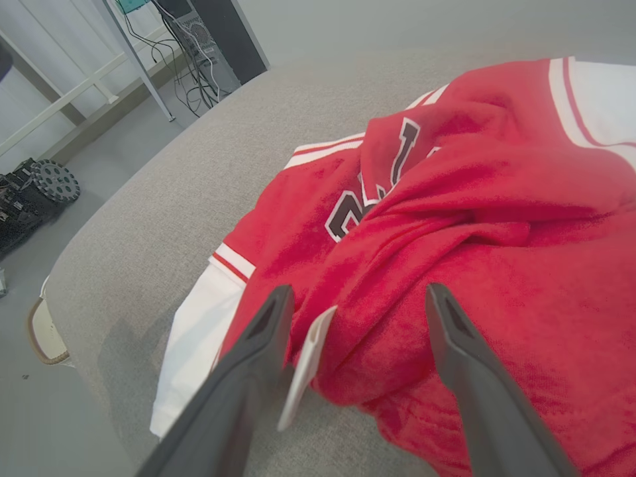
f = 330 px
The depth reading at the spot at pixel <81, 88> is 194.0 cm.
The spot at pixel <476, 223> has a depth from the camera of 11.6 cm.
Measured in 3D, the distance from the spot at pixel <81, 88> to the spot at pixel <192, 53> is 105.8 cm.
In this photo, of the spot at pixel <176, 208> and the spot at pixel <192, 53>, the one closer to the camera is the spot at pixel <176, 208>.
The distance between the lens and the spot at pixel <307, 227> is 15.9 cm.
